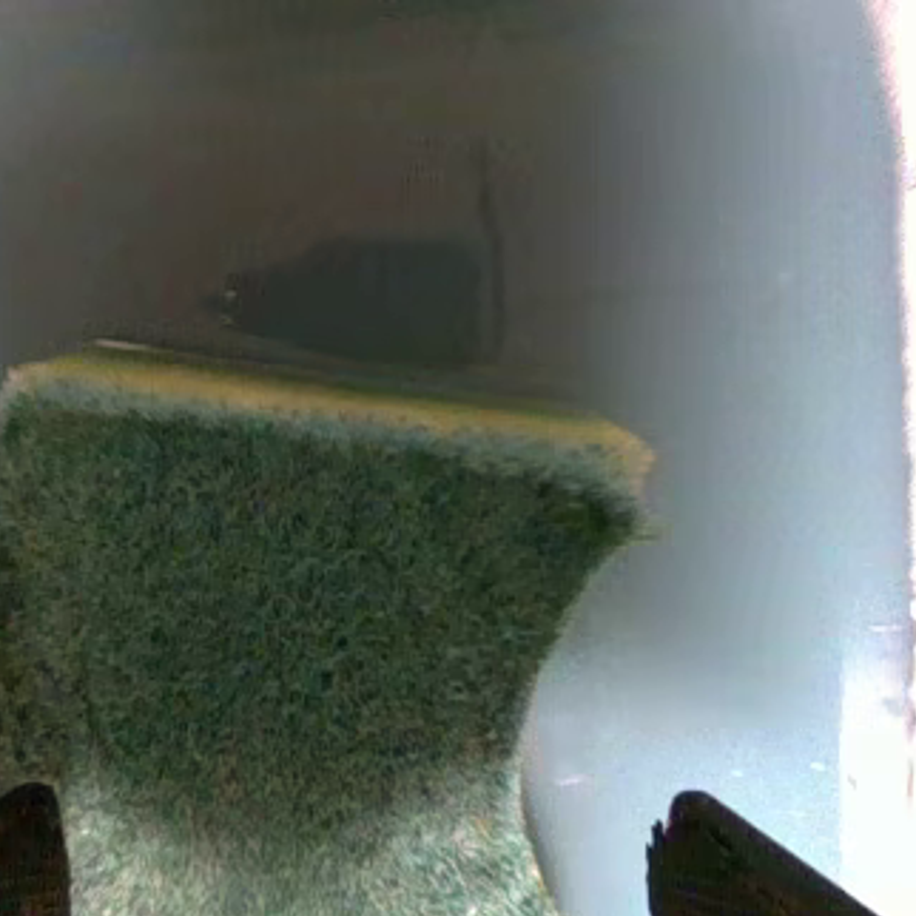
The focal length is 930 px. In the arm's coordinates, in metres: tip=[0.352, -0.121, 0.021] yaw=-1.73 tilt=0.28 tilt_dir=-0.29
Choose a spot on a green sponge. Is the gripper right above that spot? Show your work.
Green sponge: pixel (285, 684)
Where the gripper would land: (354, 840)
Gap right in the picture ≈ -0.007 m
Gap up in the picture ≈ 0.018 m
Picture right, in the arm's axes = (cos(yaw), sin(yaw)) = (cos(-1.73), sin(-1.73)) = (-0.159, -0.987)
Picture up, in the arm's axes = (-sin(yaw), cos(yaw)) = (0.987, -0.159)
Move = gap right × picture right + gap up × picture up = -0.007 × (-0.159, -0.987) + 0.018 × (0.987, -0.159) = (0.019, 0.004) m
Goal = tip + move = (0.352, -0.121) + (0.019, 0.004) = (0.371, -0.117) m
Distance to move = √(0.019² + 0.004²) = 0.019 m
Lined up (within 0.02 m)? 0.019 < 0.02, so yes
